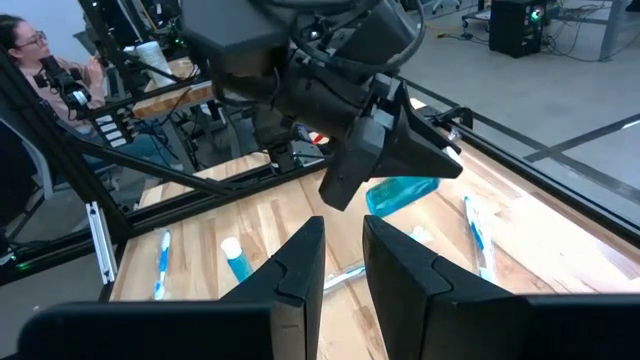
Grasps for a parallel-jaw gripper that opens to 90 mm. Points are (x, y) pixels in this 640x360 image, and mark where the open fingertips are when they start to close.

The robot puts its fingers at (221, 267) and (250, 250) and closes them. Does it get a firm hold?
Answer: Yes

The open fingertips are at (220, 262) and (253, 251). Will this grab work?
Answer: Yes

